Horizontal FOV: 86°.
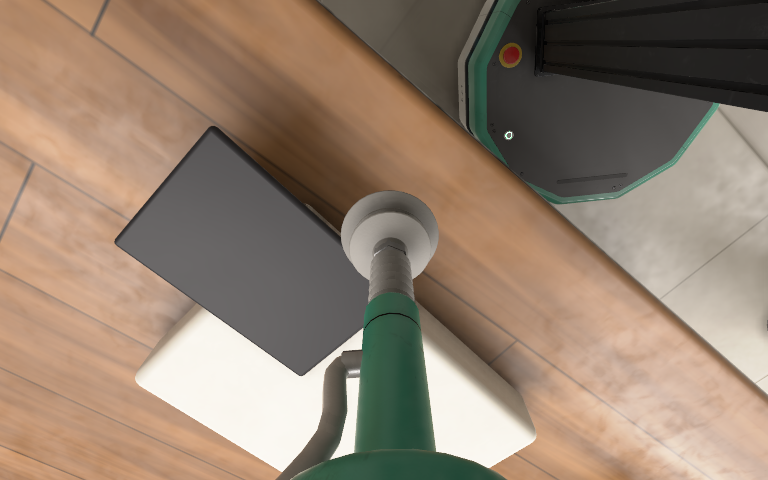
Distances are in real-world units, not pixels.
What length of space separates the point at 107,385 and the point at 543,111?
3.003ft

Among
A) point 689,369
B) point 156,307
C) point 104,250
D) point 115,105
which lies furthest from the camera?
point 689,369

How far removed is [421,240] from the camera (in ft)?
0.57

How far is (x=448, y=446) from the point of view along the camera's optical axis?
402 millimetres

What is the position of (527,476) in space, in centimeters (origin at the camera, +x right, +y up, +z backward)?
(17.8, -29.3, -51.4)

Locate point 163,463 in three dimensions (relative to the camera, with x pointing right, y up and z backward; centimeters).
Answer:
(-26.4, -26.8, -49.7)

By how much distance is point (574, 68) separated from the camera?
28.45 inches

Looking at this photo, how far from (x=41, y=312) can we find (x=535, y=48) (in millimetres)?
921

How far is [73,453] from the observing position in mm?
488

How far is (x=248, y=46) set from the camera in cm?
30.3

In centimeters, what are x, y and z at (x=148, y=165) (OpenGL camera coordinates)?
(-19.3, 6.1, -34.0)

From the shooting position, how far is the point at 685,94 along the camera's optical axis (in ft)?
1.51

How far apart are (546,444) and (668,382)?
15.1 cm

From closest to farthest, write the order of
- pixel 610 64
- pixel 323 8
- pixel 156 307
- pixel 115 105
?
pixel 323 8, pixel 115 105, pixel 156 307, pixel 610 64

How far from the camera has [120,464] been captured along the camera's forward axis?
1.631 feet

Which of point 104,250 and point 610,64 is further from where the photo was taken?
point 610,64

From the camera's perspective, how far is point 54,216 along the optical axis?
0.36 meters

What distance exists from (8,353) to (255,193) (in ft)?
1.18

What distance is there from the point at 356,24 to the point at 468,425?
1.00m

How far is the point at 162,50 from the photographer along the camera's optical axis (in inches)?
11.94

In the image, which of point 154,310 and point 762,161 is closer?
point 154,310

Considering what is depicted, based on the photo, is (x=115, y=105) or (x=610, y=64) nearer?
(x=115, y=105)

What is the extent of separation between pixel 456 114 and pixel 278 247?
973 millimetres
